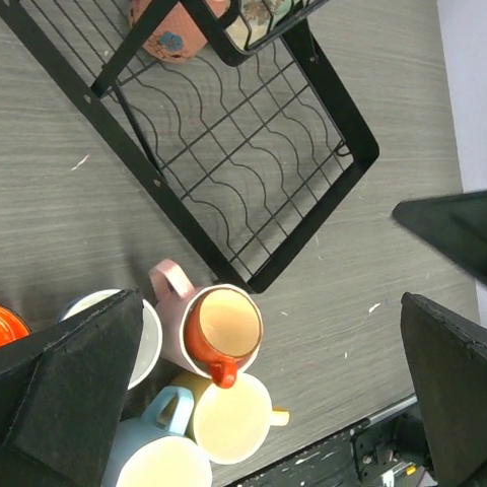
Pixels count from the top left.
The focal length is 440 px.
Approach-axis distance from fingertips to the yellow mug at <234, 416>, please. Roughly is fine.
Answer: 0.06 m
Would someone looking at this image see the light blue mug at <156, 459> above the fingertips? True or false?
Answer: false
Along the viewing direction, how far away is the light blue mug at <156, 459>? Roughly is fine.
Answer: 0.35 m
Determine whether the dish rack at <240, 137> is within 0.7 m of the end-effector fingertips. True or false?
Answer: true
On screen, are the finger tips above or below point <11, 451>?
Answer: above
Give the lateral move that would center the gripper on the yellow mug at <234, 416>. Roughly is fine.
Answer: 0.04 m left
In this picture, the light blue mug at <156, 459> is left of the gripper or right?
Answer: left
